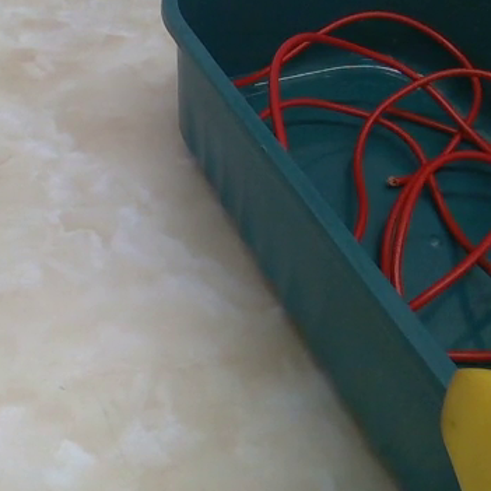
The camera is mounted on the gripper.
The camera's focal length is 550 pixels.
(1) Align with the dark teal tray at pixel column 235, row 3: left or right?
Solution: Right
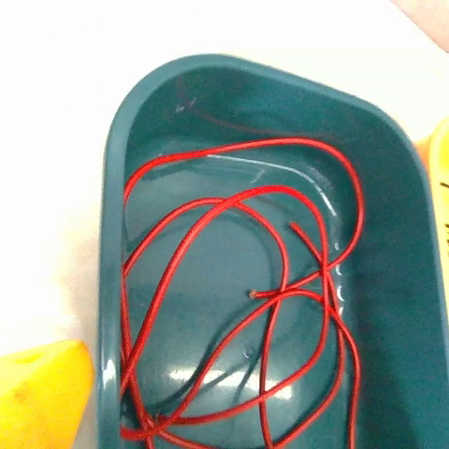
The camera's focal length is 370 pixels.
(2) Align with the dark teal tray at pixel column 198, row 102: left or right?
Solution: Left
